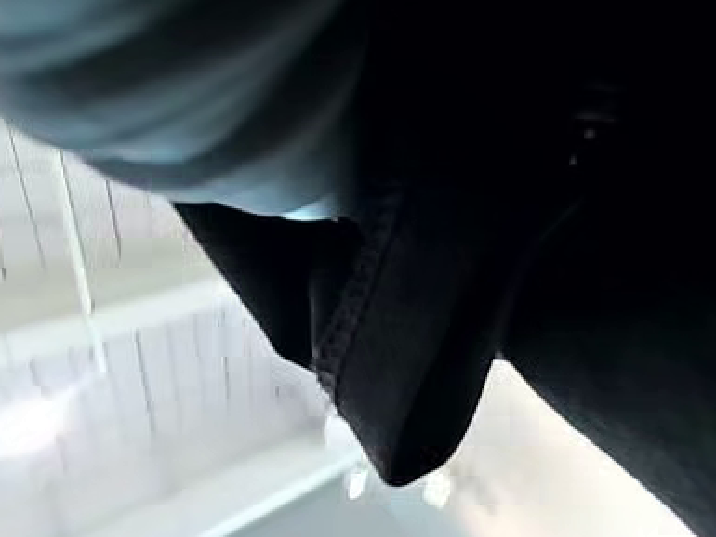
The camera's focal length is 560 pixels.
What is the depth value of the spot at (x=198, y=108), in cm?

roughly 6.6 cm

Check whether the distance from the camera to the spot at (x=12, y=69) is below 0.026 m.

no

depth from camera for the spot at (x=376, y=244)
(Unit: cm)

roughly 7.9 cm

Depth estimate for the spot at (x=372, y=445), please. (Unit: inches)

roughly 3.4 in

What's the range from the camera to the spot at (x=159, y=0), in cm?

roughly 5.7 cm

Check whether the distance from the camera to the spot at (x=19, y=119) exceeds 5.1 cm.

yes

